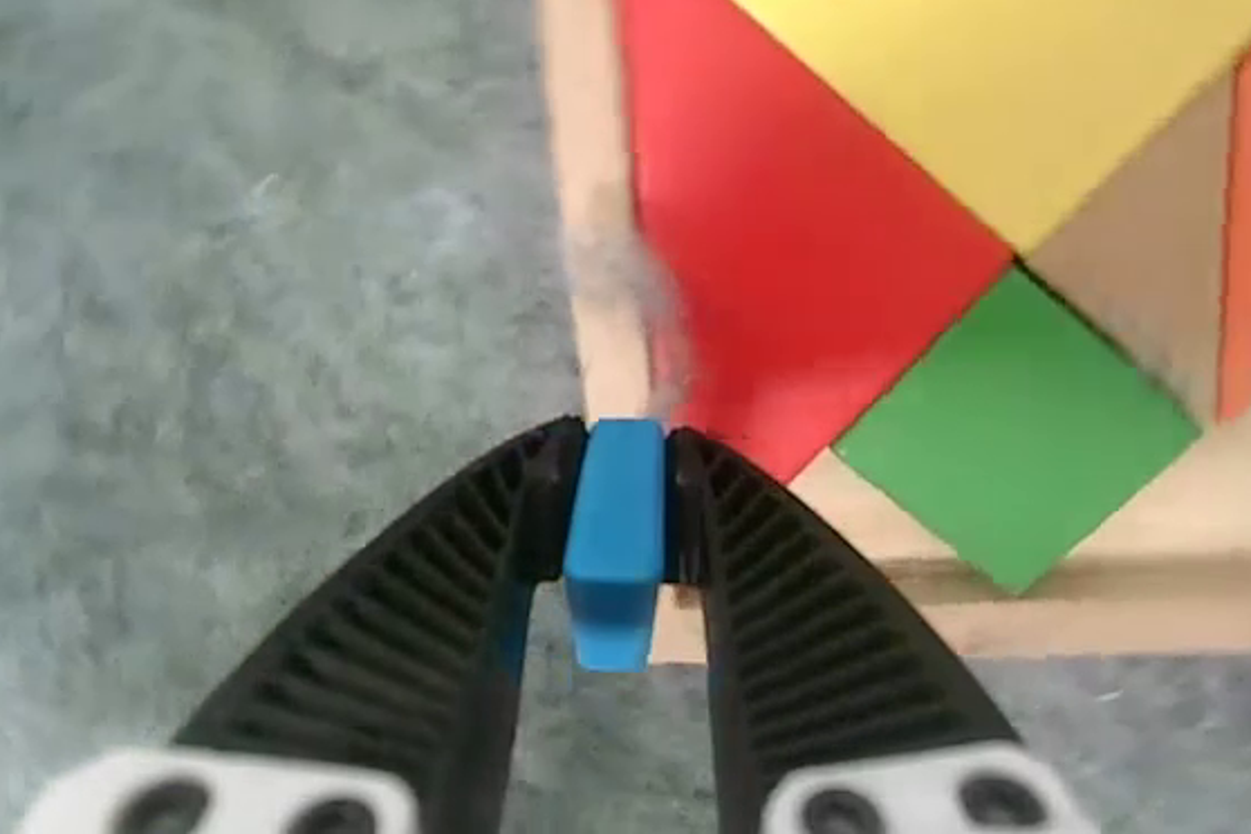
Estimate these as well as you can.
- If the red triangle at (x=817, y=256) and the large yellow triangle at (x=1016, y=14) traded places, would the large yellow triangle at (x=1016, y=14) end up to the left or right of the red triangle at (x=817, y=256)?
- left
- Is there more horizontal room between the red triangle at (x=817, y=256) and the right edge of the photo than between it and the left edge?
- no
